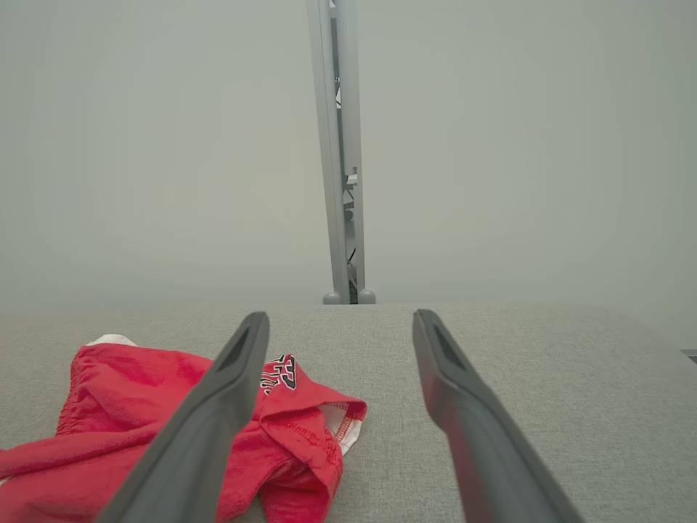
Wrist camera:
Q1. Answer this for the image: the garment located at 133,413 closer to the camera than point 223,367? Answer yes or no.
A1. No

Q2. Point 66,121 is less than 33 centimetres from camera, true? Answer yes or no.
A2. No

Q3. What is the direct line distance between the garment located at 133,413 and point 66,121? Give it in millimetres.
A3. Estimated: 686 millimetres.

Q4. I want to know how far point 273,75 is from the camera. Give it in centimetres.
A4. 63.9 centimetres or so.

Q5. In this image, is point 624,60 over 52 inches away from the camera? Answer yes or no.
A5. No

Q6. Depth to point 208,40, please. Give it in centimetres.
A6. Approximately 62.2 centimetres.

